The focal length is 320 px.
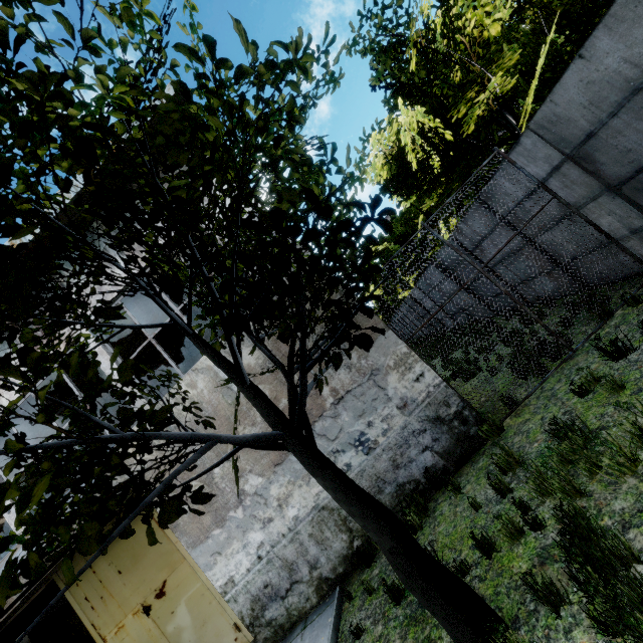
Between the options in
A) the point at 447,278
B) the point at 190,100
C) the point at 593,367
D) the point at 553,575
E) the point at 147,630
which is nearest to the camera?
the point at 190,100

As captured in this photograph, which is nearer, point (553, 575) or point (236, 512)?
point (553, 575)

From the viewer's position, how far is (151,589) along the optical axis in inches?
272

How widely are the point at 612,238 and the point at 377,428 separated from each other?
19.9 ft

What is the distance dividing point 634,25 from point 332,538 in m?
9.05

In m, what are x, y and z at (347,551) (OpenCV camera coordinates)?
(0.51, 4.61, 6.45)

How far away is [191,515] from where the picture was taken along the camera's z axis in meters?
6.96

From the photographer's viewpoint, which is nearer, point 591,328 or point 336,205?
point 336,205

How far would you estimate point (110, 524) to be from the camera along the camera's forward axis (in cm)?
718

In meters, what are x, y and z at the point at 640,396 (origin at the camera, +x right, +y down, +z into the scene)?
(4.14, 0.97, 4.17)

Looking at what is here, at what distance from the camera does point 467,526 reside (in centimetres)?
480

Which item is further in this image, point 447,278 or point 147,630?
point 447,278

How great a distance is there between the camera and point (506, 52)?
29.4ft

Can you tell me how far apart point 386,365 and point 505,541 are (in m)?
3.40

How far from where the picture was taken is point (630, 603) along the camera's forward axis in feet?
7.72

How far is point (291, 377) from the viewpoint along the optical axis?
4.14m

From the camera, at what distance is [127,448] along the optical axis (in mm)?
3471

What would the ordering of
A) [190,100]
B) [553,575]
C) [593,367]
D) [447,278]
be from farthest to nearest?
[447,278], [593,367], [553,575], [190,100]

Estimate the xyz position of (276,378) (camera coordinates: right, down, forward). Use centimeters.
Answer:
(-97, 123, 698)

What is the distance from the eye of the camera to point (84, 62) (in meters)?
2.25

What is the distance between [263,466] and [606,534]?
557 cm

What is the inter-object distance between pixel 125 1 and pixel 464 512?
7257mm

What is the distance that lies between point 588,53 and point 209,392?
335 inches
